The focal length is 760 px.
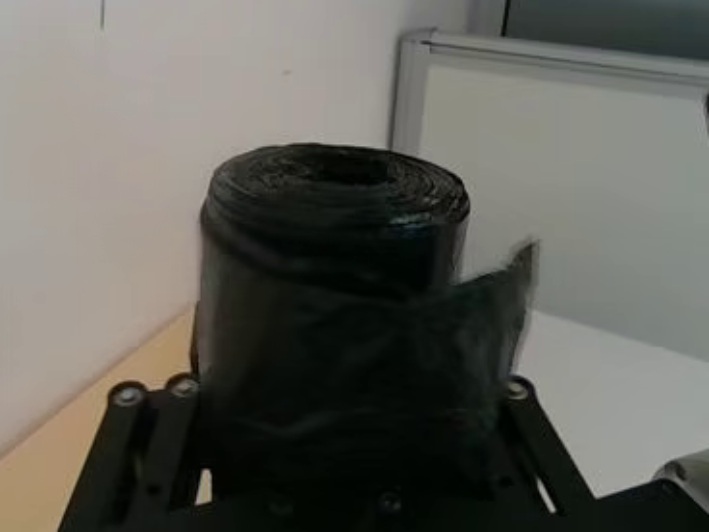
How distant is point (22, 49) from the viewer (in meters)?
0.37

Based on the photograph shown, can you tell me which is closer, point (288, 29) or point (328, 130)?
point (288, 29)

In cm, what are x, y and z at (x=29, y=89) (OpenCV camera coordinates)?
(-17.0, -9.3, 38.3)

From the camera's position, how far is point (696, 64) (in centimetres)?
71.6

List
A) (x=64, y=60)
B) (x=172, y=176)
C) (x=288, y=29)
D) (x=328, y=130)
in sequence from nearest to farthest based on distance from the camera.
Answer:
(x=64, y=60) < (x=172, y=176) < (x=288, y=29) < (x=328, y=130)

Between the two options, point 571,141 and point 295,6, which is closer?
point 295,6

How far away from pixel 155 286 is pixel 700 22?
71.7cm

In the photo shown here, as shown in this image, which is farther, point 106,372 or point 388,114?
point 388,114

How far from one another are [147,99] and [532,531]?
0.41 metres

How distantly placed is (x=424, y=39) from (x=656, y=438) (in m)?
0.45

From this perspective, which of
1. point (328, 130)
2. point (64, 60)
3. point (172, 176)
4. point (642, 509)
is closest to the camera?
point (642, 509)

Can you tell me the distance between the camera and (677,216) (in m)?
0.77

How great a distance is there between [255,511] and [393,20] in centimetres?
72.8

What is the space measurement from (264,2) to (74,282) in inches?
9.93

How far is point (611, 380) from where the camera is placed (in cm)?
69.6

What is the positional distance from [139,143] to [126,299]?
0.11 metres

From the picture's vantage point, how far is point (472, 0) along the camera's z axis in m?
1.00

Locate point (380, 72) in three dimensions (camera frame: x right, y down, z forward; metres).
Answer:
(0.026, -0.203, 0.797)

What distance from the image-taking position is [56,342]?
46.6cm

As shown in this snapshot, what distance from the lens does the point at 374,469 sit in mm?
130

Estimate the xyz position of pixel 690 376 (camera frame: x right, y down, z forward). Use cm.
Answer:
(30.7, 10.1, 72.1)

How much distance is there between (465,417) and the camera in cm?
12.4

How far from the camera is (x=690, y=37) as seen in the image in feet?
3.00
